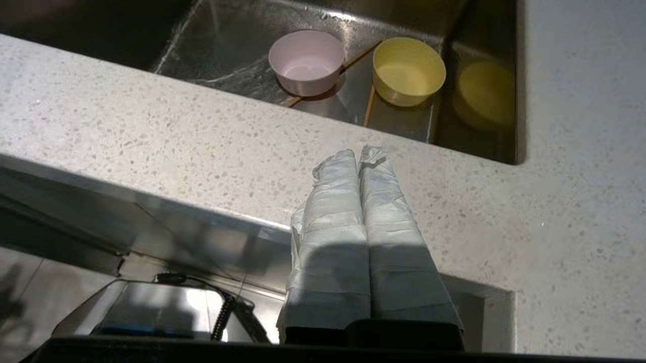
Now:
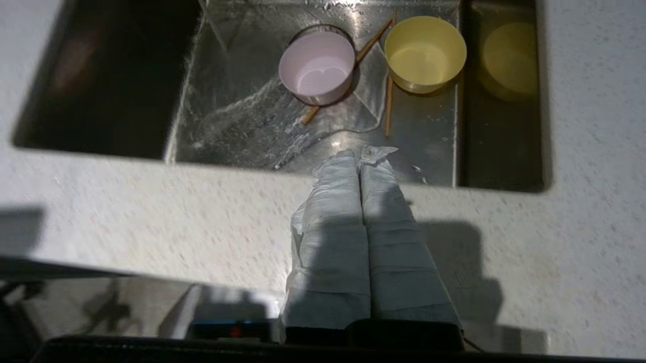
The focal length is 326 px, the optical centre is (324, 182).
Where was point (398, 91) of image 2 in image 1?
[378, 101]
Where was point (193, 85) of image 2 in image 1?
[177, 52]
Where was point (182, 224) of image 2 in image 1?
[141, 130]
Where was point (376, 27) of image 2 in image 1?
[366, 44]
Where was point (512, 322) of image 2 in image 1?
[481, 278]
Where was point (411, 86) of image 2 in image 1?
[393, 96]
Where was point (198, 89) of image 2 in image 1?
[181, 57]
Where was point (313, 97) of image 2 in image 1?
[297, 85]
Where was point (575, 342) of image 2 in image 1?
[541, 306]
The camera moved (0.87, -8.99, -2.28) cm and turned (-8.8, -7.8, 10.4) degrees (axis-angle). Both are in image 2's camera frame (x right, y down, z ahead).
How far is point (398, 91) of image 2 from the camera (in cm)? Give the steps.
Same point in image 1: (378, 101)
Lens distortion: small
Corrected for the turn = (378, 101) rotated by (8.8, 7.8, -10.4) degrees = (407, 28)
Disparity in y = 28 - 91 = -63 px
Pixels from centre = 28 - 182 = -154 px
Depth = (focal length × move down - pixels from centre × move ahead) / disparity = (326 × (-8.99) - (-154) × (-2.28)) / (-63) = (-2930.74 - 351.12) / (-63) = -3281.86 / (-63) = 52.1 cm
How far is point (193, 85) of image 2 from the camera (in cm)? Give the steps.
Same point in image 1: (177, 52)
Lens distortion: small
Corrected for the turn = (177, 52) rotated by (8.8, 7.8, -10.4) degrees = (194, 26)
Disparity in y = 26 - 85 = -59 px
Pixels from centre = 26 - 182 = -156 px
Depth = (focal length × move down - pixels from centre × move ahead) / disparity = (326 × (-8.99) - (-156) × (-2.28)) / (-59) = (-2930.74 - 355.68) / (-59) = -3286.42 / (-59) = 55.7 cm
